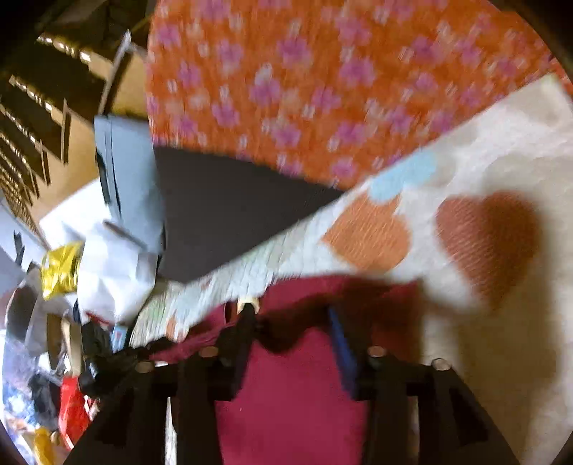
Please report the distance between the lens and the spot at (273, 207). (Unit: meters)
approximately 0.319 meters

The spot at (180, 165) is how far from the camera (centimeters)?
approximately 27.8 centimeters

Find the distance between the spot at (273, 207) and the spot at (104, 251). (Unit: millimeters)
approximately 673 millimeters

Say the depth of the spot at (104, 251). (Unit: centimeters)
approximately 57.3 centimeters

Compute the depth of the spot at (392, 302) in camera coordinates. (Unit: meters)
approximately 0.145 meters

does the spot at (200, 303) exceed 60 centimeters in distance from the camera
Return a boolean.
false

